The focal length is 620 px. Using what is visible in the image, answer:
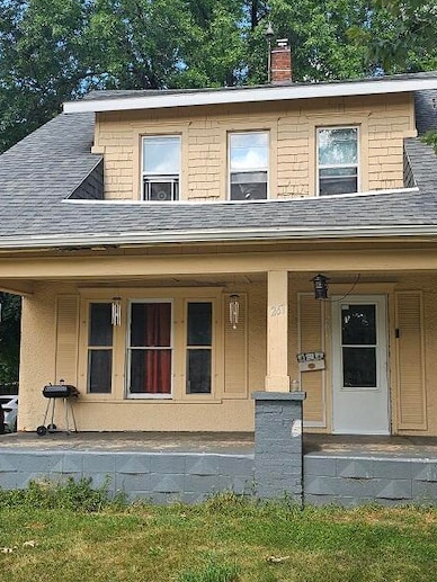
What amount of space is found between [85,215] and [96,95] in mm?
4207

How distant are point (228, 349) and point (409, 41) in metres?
6.26

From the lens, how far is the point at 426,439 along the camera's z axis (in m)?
8.06

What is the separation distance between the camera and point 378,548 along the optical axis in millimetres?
5070

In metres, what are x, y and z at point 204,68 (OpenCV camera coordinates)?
(-0.38, -6.27, 17.83)

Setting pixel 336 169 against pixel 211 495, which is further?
pixel 336 169

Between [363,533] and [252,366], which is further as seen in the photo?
[252,366]

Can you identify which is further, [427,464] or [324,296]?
[324,296]

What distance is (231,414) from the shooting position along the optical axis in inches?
360

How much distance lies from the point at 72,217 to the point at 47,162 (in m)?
2.60

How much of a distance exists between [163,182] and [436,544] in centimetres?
662

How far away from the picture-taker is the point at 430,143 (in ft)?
13.5

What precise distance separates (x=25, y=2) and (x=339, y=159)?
51.3ft

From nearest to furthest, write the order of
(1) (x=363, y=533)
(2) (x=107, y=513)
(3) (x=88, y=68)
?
(1) (x=363, y=533), (2) (x=107, y=513), (3) (x=88, y=68)

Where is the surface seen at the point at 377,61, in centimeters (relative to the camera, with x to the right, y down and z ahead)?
(90, -129, 353)

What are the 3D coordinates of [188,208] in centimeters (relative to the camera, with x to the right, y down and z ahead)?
(-39, -109, 835)

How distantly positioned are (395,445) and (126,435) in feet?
12.4

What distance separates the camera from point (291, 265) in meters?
7.07

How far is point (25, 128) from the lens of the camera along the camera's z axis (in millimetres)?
19942

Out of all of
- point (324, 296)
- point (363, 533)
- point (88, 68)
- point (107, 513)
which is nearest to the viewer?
point (363, 533)

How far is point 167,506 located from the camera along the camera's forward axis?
669cm

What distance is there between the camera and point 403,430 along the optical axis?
856cm

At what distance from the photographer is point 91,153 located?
10.1 m
